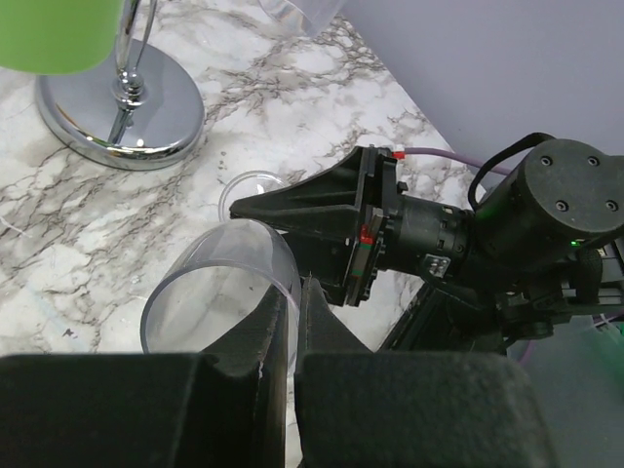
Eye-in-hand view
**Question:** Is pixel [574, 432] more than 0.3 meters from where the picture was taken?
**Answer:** Yes

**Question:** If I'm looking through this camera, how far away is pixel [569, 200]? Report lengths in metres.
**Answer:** 0.194 meters

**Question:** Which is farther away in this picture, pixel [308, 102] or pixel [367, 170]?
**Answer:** Pixel [308, 102]

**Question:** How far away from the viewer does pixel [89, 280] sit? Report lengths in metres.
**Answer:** 0.304 meters

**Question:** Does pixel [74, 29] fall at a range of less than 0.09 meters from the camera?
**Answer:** No

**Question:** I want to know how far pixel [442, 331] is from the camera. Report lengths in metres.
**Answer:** 0.465 meters

